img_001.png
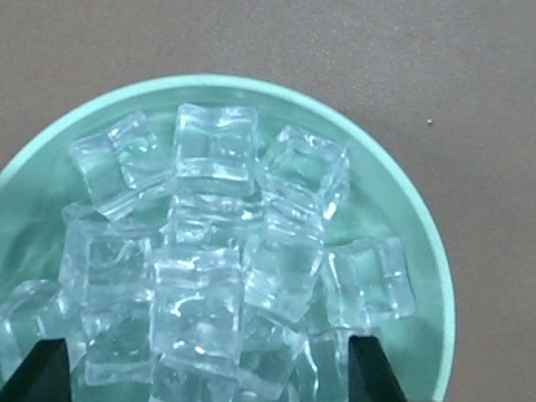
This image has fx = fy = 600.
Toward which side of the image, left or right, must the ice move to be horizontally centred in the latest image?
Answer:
left
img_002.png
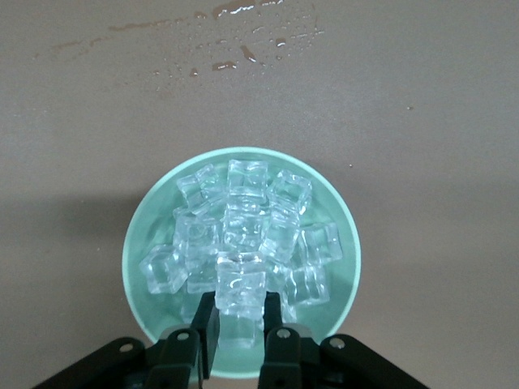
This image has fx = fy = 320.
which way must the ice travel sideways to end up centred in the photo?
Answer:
right
